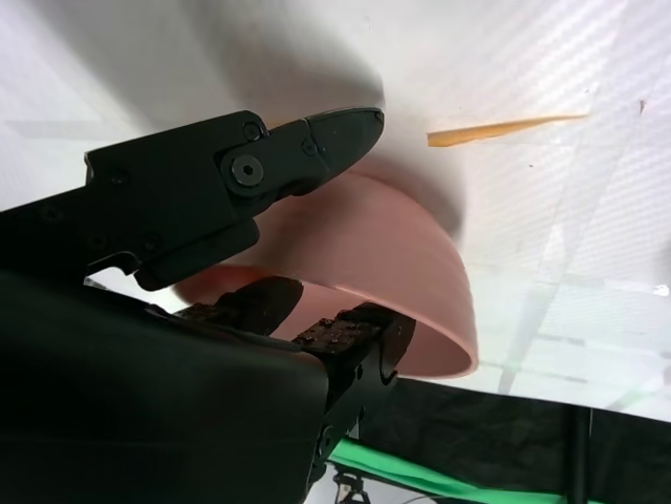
> Quick one: depth of pixel (502, 147)? Answer in inches. Just the number.
5.3
> Does pixel (228, 434) fall at a range of less than 6 inches from the camera?
Yes.
> If you measured straight from pixel (228, 434) to pixel (18, 95) with a ruler, what would you get? Answer in inches. Just the number.
7.4
> Along the viewing direction, how far away is pixel (18, 95)? Answer in inches. Just the number.
6.9
